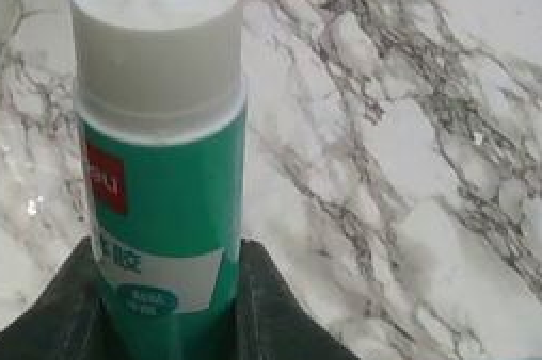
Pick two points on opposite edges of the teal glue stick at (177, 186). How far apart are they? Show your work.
Real span ≈ 1.8 cm
Endpoints: (88, 189), (242, 185)
Apparent span = √((242 - 88)² + (189 - 185)²) = 154 px
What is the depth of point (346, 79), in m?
0.448
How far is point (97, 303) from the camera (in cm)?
11.3
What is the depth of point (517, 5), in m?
0.489
